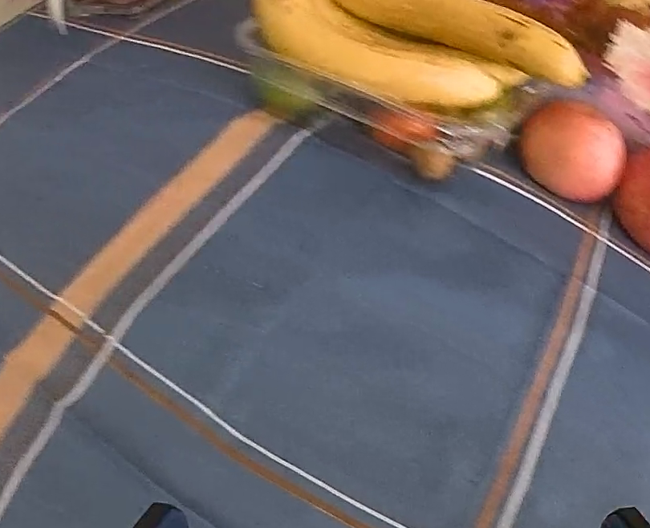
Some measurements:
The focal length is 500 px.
(1) how far is pixel (467,489) from pixel (89,301) in real life
Solution: 8.1 inches
(2) Give me the direct distance from pixel (635,46) to pixel (42,264).
Solution: 15.9 inches
(3) Tell me the distance between pixel (554,106) and pixel (22,77).
Solution: 16.9 inches
(4) Which is nearest the camera out of pixel (22,77) and pixel (467,489)?
Solution: pixel (467,489)
(5) Which of pixel (42,264) and pixel (554,106) is the camera farther from?
Solution: pixel (554,106)
(6) Estimate the distance from the camera to pixel (190,118).
Solution: 12.7 inches
(7) How far does the camera sit from pixel (89,301)?
Solution: 9.2 inches
(8) Pixel (635,46) is how far from the camera?
Solution: 10.9 inches
